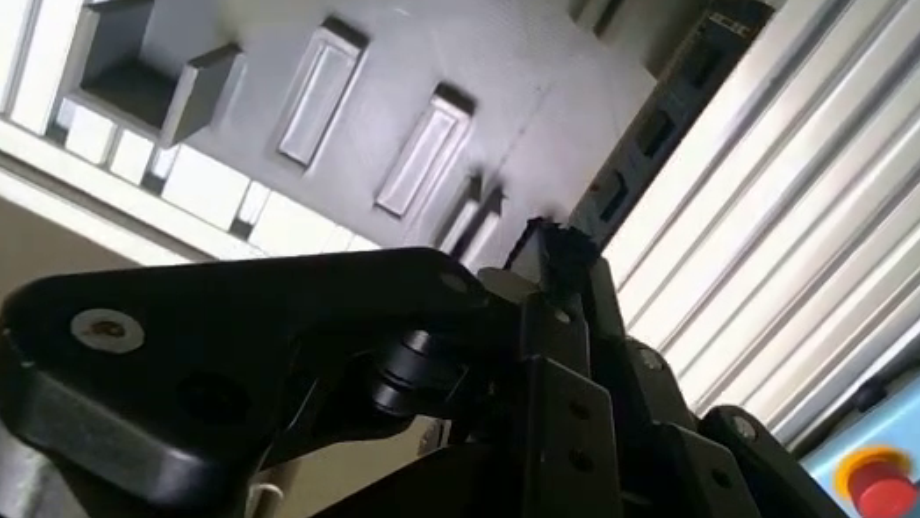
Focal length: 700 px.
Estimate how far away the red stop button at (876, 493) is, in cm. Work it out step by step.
True span ≈ 2.7 cm
Opposite edges: (854, 505), (907, 478)
Span in the image = sqrt((907 - 854)^2 + (505 - 478)^2) = 59 px
Depth = focal length * true span / span in the image = 700 * 2.7 / 59 = 32.0 cm
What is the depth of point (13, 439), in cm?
6.7
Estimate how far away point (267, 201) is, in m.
0.30
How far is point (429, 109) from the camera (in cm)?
26.7
